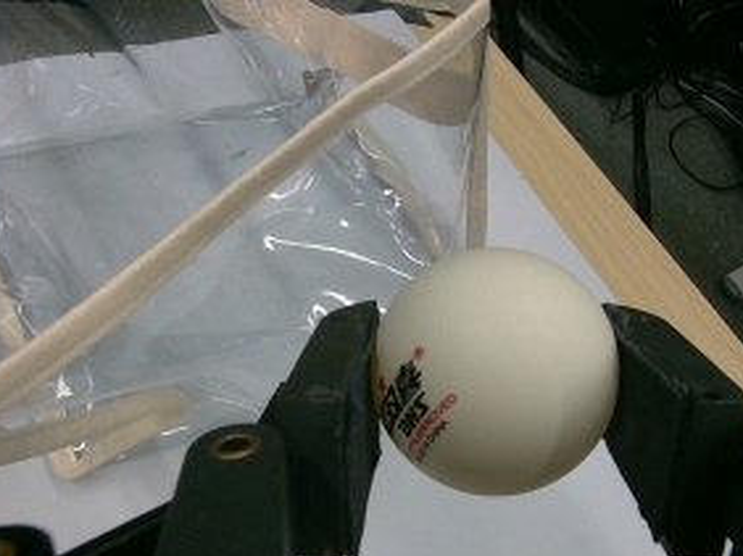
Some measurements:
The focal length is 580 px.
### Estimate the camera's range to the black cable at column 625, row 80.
1.544 meters

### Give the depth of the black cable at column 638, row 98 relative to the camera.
1.590 meters

